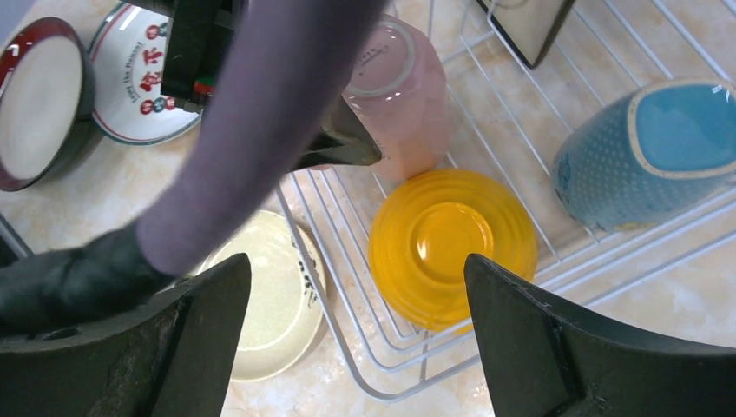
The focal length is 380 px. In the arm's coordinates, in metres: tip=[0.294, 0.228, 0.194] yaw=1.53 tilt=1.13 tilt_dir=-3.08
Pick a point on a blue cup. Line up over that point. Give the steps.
Blue cup: at (643, 148)
Where the gripper would land: (399, 282)
Offset right in the picture ≈ 0.131 m
Offset up in the picture ≈ 0.056 m
Picture right, in the arm's axes = (cos(yaw), sin(yaw)) = (cos(1.53), sin(1.53)) = (0.041, 0.999)
Picture up, in the arm's axes = (-sin(yaw), cos(yaw)) = (-0.999, 0.041)
Move = offset right * picture right + offset up * picture up = 0.131 * (0.041, 0.999) + 0.056 * (-0.999, 0.041) = (-0.051, 0.133) m
New position = tip + move = (0.294, 0.228) + (-0.051, 0.133) = (0.243, 0.361) m
Distance to move = sqrt((-0.051)^2 + 0.133^2) = 0.142 m
Lined up before moving (within 0.02 m)? 0.142 >= 0.02, so no
